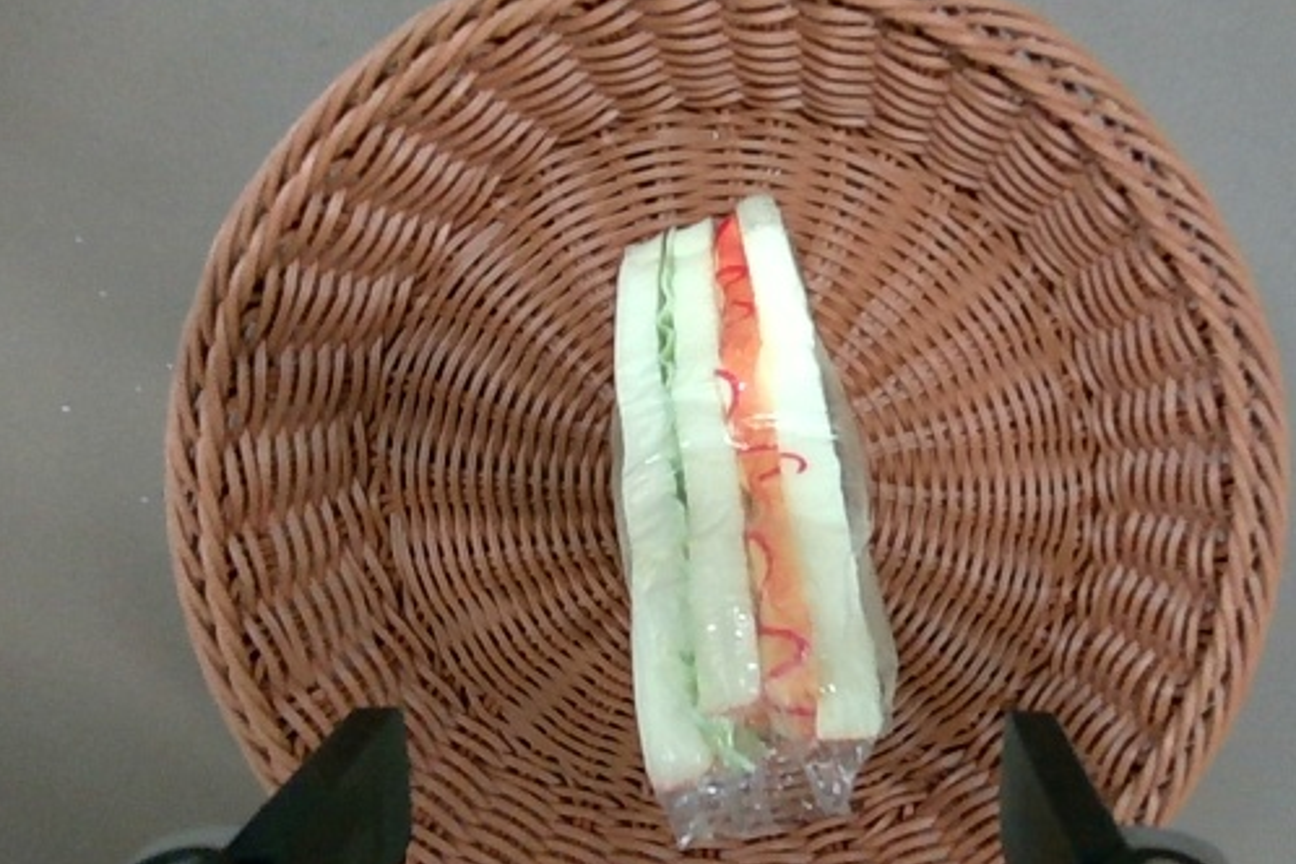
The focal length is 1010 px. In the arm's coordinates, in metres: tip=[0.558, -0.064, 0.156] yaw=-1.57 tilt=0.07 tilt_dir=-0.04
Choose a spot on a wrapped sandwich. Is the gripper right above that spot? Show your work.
Wrapped sandwich: at (742, 521)
Where the gripper would land: (723, 662)
Error right in the image ≈ 0.003 m
Error up in the image ≈ 0.023 m
Image right, in the arm's axes = (cos(yaw), sin(yaw)) = (cos(-1.57), sin(-1.57)) = (0.001, -1.000)
Image up, in the arm's axes = (-sin(yaw), cos(yaw)) = (1.000, 0.001)
Move = error right * image right + error up * image up = 0.003 * (0.001, -1.000) + 0.023 * (1.000, 0.001) = (0.023, -0.003) m
Goal = tip + move = (0.558, -0.064) + (0.023, -0.003) = (0.581, -0.067) m
Length of the move = sqrt(0.023^2 + (-0.003)^2) = 0.023 m
Lined up (within 0.02 m)? 0.023 >= 0.02, so no
